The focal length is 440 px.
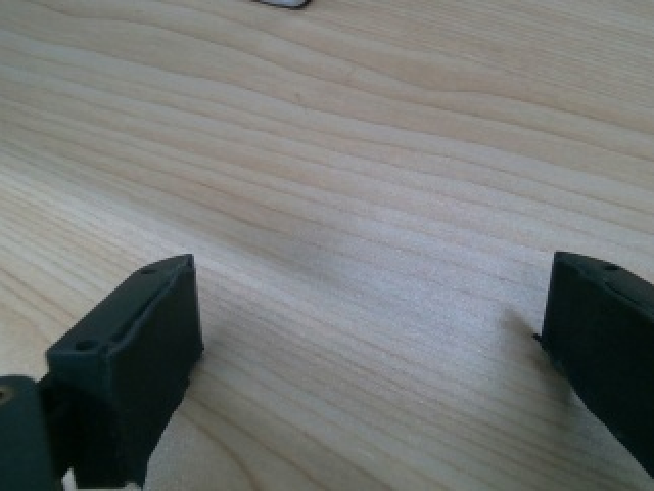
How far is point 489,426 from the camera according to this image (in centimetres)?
9.6

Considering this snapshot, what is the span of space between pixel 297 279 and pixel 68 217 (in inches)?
2.59

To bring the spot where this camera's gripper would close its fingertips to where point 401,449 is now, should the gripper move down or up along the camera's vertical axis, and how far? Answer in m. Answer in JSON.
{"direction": "down", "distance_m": 0.035}

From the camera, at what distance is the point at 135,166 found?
130mm

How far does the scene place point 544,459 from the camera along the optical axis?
0.09 m

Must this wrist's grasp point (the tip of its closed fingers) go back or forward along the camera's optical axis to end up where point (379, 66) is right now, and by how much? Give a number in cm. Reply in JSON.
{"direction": "forward", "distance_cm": 3.8}

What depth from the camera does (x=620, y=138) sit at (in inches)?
5.34

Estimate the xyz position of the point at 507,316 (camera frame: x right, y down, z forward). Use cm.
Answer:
(4.4, 1.7, 10.8)

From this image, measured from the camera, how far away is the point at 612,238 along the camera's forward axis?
118mm

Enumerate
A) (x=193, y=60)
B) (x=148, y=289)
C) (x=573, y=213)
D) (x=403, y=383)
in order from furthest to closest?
1. (x=193, y=60)
2. (x=573, y=213)
3. (x=403, y=383)
4. (x=148, y=289)

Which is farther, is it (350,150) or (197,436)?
(350,150)

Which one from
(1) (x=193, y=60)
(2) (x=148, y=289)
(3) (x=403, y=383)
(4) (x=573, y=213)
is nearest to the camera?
(2) (x=148, y=289)

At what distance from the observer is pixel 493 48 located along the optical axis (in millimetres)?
156

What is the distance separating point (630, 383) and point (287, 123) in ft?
0.36

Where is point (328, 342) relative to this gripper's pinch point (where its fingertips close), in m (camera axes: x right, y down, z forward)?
(-0.010, 0.014, -0.008)

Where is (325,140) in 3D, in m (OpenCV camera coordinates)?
(0.000, -0.032, 0.135)

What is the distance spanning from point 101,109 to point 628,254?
161 millimetres

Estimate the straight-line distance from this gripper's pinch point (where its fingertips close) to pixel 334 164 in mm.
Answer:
38

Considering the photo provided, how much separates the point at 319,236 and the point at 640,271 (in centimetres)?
8.4

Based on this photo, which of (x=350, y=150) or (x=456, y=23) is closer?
(x=350, y=150)

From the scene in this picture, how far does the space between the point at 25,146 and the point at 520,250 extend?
14.7 cm

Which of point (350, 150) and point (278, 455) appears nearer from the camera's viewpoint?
point (278, 455)

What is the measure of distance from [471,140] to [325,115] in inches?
1.79

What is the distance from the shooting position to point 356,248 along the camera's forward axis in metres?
0.12

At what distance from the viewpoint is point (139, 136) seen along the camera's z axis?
136 mm

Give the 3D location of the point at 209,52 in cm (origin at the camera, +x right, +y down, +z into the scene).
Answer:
(-4.1, -6.7, 15.4)

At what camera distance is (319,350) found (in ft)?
0.34
